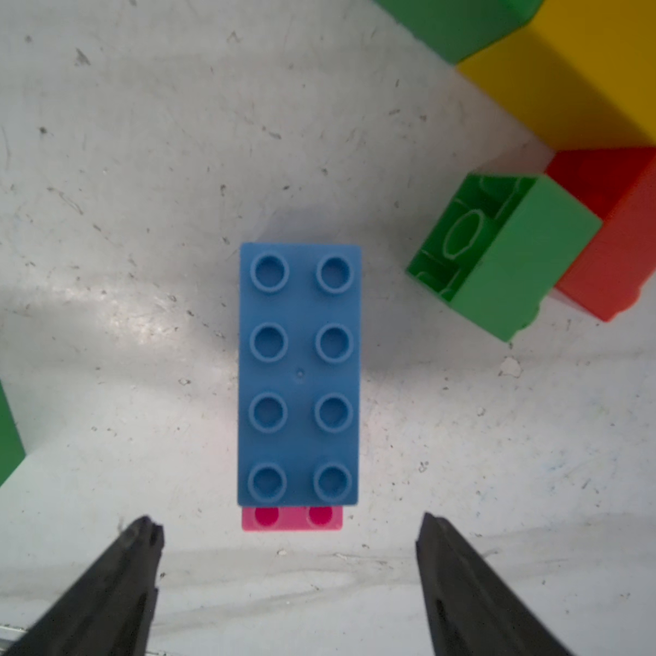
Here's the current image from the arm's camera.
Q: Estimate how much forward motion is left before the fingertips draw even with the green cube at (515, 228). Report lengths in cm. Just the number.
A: 2
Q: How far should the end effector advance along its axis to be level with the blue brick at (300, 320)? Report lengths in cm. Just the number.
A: 2
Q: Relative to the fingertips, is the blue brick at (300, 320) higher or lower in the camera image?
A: higher
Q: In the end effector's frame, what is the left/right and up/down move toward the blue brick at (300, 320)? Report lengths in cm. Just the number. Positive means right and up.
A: [+0, +5]
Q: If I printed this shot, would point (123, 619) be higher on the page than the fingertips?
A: no
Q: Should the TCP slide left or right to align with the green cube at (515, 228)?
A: right
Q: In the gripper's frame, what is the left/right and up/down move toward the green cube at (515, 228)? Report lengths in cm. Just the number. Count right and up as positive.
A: [+5, +7]
